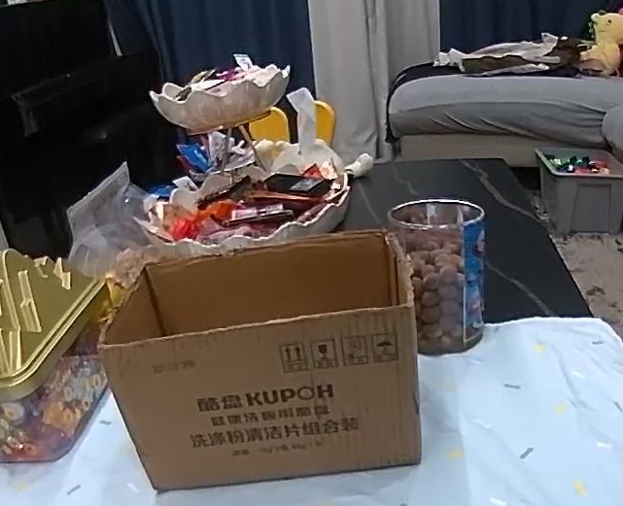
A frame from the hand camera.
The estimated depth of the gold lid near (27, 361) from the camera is 53.1 centimeters.
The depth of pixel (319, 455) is 45.7 centimeters.
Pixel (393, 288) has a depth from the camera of 54.7 centimeters.
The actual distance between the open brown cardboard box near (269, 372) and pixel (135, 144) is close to 221.5 centimeters.
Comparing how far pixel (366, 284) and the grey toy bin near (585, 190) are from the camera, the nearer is pixel (366, 284).
